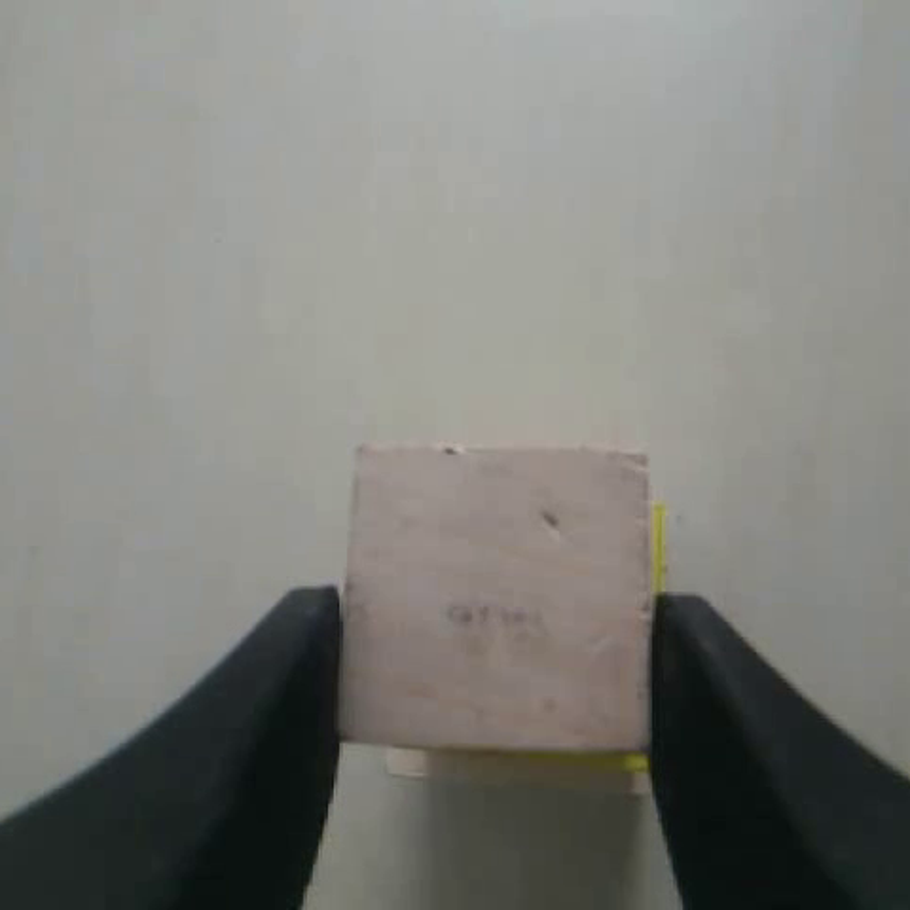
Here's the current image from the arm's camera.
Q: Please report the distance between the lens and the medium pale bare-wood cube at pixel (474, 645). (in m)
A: I'd say 0.099 metres.
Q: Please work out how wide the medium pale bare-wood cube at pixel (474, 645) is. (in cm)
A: Just about 4.3 centimetres.
